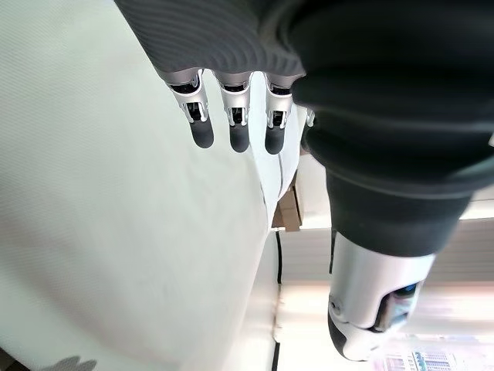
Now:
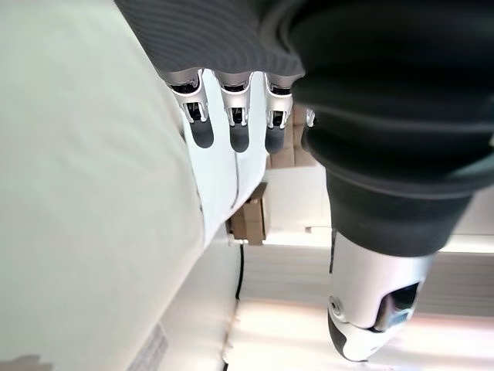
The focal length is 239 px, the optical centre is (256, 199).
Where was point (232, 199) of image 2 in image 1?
[279, 188]
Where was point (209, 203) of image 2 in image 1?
[268, 195]
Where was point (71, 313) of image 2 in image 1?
[204, 294]
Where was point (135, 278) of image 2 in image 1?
[233, 265]
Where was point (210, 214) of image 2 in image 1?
[270, 205]
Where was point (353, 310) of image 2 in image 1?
on the gripper
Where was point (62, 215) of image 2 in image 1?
[193, 217]
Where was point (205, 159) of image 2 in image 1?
[261, 155]
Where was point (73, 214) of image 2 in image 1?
[198, 216]
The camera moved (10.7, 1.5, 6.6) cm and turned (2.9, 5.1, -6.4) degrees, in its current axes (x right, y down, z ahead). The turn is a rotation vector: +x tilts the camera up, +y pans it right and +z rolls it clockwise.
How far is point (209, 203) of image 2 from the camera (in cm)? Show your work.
In image 1: (268, 195)
Lens distortion: small
Without the rotation = (268, 195) rotated by (-2.9, -5.1, 6.4) degrees = (246, 207)
Shift in x = 246 − 209 = 37 px
Pixels from centre = 246 − 256 = -10 px
Depth = (focal length × move right − pixels from centre × move ahead) / shift = (239 × 10.7 − (-10) × 6.6) / 37 = (2557.3 − (-66)) / 37 = 2623.3 / 37 = 70.9 cm
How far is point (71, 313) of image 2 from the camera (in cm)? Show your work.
In image 1: (204, 294)
Lens distortion: small
Without the rotation = (204, 294) rotated by (-2.9, -5.1, 6.4) degrees = (168, 303)
Shift in x = 168 − 71 = 97 px
Pixels from centre = 168 − 256 = -88 px
Depth = (focal length × move right − pixels from centre × move ahead) / shift = (239 × 10.7 − (-88) × 6.6) / 97 = (2557.3 − (-580.8)) / 97 = 3138.1 / 97 = 32.4 cm
